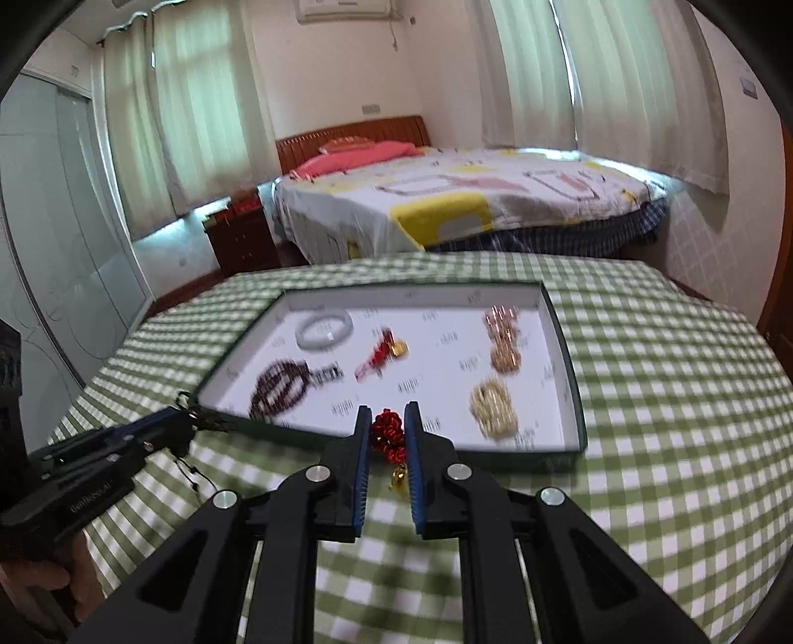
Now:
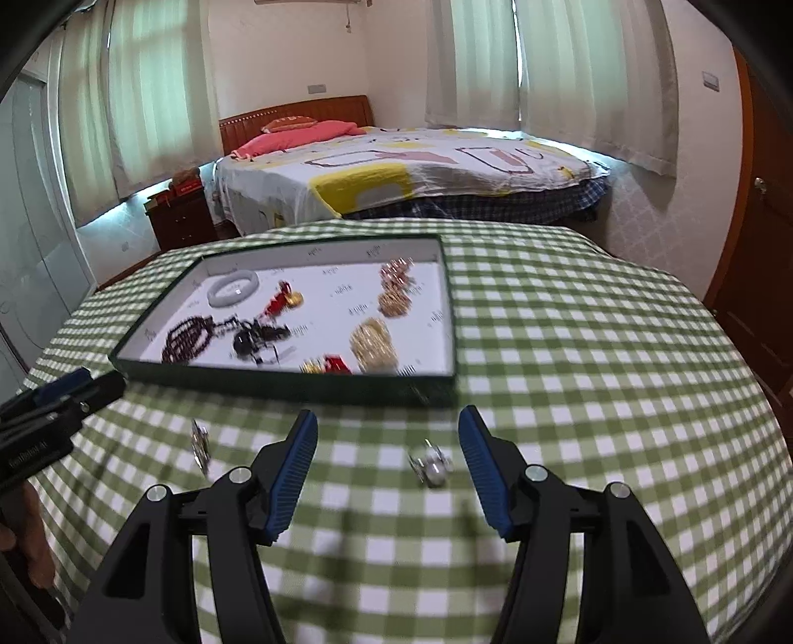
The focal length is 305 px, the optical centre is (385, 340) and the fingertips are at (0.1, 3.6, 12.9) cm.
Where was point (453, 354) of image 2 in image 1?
[582, 427]
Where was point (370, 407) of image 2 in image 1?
[495, 473]
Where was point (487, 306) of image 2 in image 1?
[591, 361]
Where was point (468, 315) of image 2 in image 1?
[575, 371]
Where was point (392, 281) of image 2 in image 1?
[500, 333]
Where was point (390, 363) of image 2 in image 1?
[513, 429]
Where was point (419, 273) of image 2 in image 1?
[523, 323]
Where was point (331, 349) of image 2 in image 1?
[448, 408]
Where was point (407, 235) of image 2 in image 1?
[510, 281]
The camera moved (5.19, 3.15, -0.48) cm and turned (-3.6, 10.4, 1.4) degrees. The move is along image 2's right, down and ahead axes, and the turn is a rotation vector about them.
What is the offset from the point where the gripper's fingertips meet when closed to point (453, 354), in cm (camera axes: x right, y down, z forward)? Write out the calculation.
Same point in image 1: (582, 427)
Lens distortion: too large to triangulate
Depth ≈ 18.9 cm
Right of the camera = (x - centre x) · depth / focal length = (453 - 385) · 18.9 / 305 = 4.2 cm
Down from the camera = (y - centre y) · depth / focal length = (354 - 340) · 18.9 / 305 = 0.9 cm
From the fingertips = (right, down, depth) - fingertips = (4.2, 0.9, 18.9) - (0.1, 3.6, 12.9) = (4.1, -2.7, 6.0) cm
If I closed now, would that point be between the fingertips? no
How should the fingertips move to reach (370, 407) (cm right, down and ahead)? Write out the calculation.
Same point in image 1: (495, 473)
Lens distortion: too large to triangulate
Depth ≈ 20.1 cm
Right of the camera = (x - centre x) · depth / focal length = (370 - 385) · 20.1 / 305 = -1.0 cm
Down from the camera = (y - centre y) · depth / focal length = (407 - 340) · 20.1 / 305 = 4.4 cm
From the fingertips = (right, down, depth) - fingertips = (-1.0, 4.4, 20.1) - (0.1, 3.6, 12.9) = (-1.1, 0.8, 7.2) cm
If I closed now, would that point be between the fingertips? no
